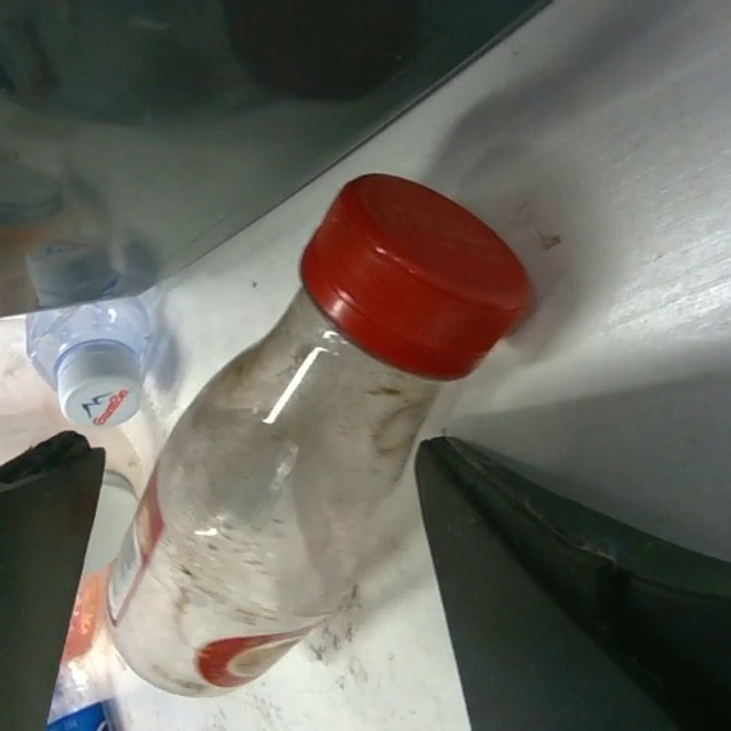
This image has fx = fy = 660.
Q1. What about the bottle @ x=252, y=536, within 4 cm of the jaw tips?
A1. yes

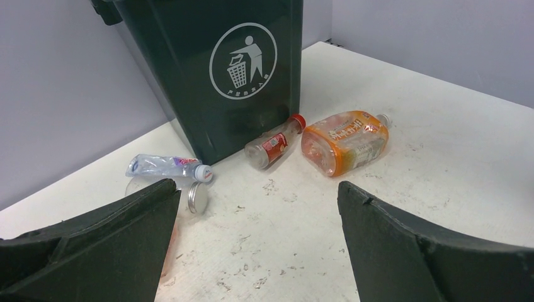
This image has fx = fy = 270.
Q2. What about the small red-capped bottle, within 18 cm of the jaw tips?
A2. no

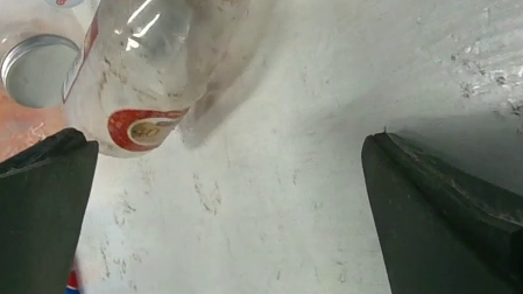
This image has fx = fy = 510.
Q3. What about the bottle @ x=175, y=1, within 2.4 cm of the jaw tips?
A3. no

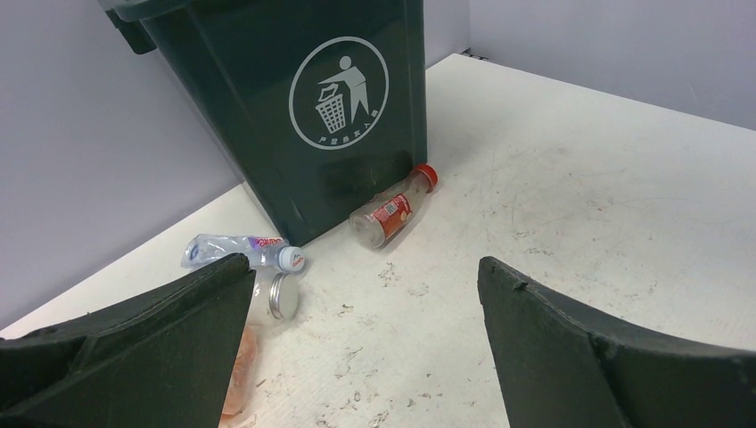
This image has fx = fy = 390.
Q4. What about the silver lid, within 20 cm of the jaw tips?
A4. no

